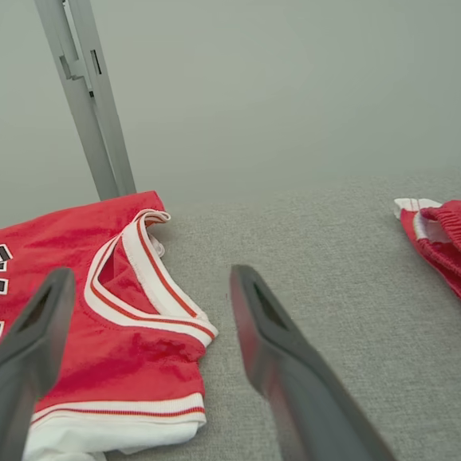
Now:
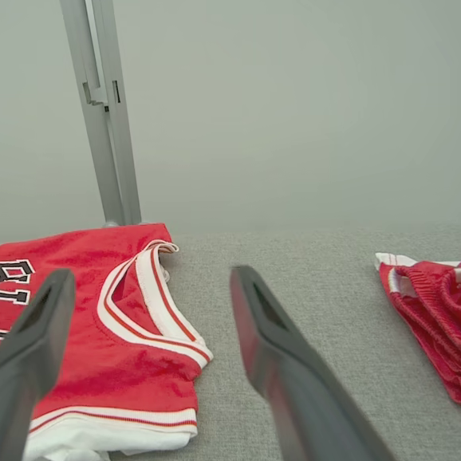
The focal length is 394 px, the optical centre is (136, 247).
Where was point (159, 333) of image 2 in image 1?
[155, 312]
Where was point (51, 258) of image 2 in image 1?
[31, 242]
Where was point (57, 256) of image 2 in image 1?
[37, 239]
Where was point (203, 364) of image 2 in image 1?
[207, 342]
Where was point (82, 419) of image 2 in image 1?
[70, 417]
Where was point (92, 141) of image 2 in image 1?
[77, 119]
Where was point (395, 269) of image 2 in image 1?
[420, 213]
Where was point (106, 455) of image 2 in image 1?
[102, 456]
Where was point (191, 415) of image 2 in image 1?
[197, 400]
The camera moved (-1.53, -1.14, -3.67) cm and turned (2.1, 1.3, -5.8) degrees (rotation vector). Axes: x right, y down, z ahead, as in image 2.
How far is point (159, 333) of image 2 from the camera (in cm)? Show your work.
Same point in image 1: (155, 312)
Lens distortion: small
Corrected for the turn = (155, 312) rotated by (-2.1, -1.3, 5.8) degrees = (139, 328)
Parallax in x = 139 - 159 = -20 px
Pixels from centre = 139 - 136 = 3 px
Depth = (focal length * move right - pixels from centre * move ahead) / parallax = (394 * (-1.53) - 3 * (-3.67)) / (-20) = (-602.82 - (-11.01)) / (-20) = -591.81 / (-20) = 29.6 cm
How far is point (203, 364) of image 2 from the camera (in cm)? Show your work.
Same point in image 1: (207, 342)
Lens distortion: small
Corrected for the turn = (207, 342) rotated by (-2.1, -1.3, 5.8) degrees = (188, 363)
Parallax in x = 188 - 203 = -15 px
Pixels from centre = 188 - 136 = 52 px
Depth = (focal length * move right - pixels from centre * move ahead) / parallax = (394 * (-1.53) - 52 * (-3.67)) / (-15) = (-602.82 - (-190.84)) / (-15) = -411.98 / (-15) = 27.5 cm
